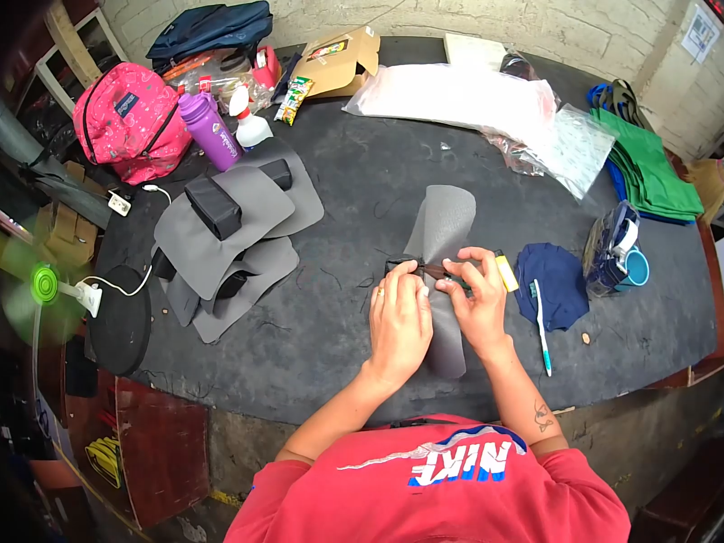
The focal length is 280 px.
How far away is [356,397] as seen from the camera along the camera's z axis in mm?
307

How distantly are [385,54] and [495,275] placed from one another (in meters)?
0.84

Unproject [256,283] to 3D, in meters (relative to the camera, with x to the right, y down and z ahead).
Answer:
(-0.203, 0.024, 0.509)

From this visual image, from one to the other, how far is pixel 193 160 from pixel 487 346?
0.83 m

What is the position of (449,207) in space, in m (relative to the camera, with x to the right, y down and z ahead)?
(0.108, -0.079, 0.327)

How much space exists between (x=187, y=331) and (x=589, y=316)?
0.83m

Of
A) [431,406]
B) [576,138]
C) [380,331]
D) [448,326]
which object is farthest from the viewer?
[576,138]

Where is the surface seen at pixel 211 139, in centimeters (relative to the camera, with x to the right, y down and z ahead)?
(-34.4, -29.3, 50.8)

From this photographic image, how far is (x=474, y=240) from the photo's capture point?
50.3 cm

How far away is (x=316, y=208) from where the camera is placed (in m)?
0.55

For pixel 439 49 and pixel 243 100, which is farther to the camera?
pixel 439 49

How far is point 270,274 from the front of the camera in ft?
1.67

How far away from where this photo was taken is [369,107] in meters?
0.61

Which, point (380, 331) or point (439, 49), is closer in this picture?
point (380, 331)

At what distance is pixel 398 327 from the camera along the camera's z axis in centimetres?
28.8

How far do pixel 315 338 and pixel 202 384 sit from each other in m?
0.27

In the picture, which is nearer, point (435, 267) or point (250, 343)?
point (435, 267)

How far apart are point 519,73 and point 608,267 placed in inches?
22.78

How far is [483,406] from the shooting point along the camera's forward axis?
0.40 meters

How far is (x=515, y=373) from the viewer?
0.998 ft

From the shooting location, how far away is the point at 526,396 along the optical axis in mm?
295

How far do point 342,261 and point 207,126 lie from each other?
0.43 meters

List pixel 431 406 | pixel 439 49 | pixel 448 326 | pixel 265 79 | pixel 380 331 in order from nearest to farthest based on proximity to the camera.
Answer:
pixel 380 331
pixel 448 326
pixel 431 406
pixel 265 79
pixel 439 49
